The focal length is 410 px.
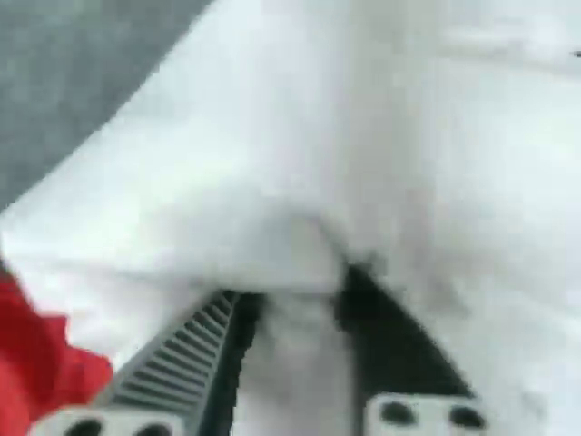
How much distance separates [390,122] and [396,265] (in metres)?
0.046

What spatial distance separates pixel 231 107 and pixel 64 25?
0.062m

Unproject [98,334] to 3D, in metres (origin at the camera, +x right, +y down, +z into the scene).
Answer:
(-0.059, 0.036, 0.126)

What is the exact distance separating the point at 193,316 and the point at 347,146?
0.069m

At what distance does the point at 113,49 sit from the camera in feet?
0.440

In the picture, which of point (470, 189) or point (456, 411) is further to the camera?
point (470, 189)

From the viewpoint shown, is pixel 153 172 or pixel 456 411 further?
pixel 153 172

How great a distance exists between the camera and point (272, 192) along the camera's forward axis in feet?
0.423

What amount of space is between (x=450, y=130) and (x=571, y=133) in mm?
38

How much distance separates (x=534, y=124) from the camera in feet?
0.429

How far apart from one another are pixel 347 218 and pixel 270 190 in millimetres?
26

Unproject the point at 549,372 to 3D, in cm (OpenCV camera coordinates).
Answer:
(8.5, 5.0, 13.3)

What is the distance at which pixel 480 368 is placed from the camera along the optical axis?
0.436 feet

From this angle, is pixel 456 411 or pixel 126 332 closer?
pixel 456 411

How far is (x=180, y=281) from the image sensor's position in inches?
5.01

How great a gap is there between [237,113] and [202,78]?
0.015 metres

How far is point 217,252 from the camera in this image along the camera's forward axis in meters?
0.127

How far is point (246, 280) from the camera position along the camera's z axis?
0.127m

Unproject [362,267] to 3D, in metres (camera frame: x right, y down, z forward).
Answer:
(0.024, 0.016, 0.132)

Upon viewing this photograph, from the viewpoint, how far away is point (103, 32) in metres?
0.134

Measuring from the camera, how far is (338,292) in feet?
0.423
